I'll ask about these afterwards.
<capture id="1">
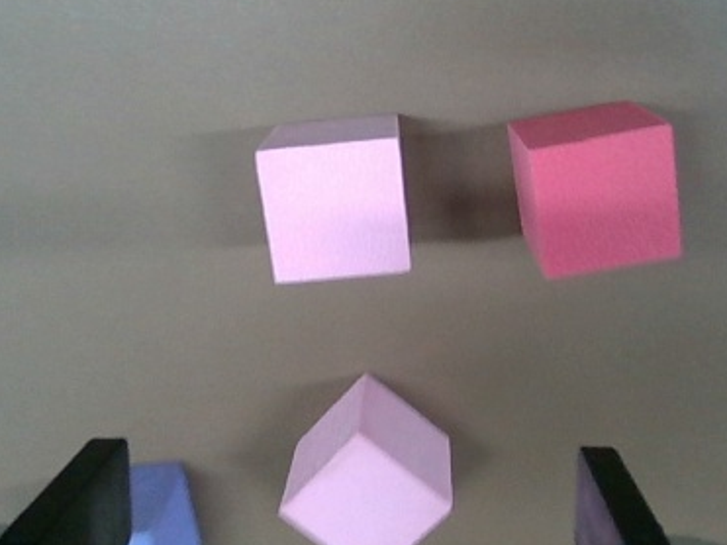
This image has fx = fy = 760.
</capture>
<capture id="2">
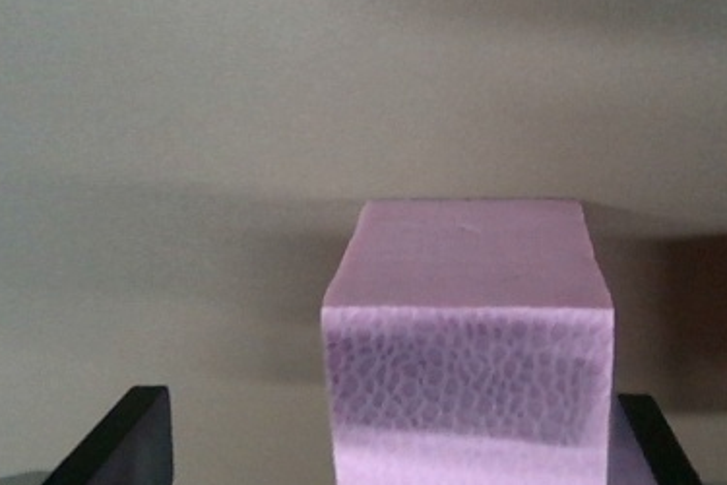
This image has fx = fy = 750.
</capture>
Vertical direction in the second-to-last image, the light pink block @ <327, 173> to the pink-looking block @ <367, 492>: down.
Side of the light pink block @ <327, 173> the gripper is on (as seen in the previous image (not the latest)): right
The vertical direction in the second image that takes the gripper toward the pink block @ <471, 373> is up.
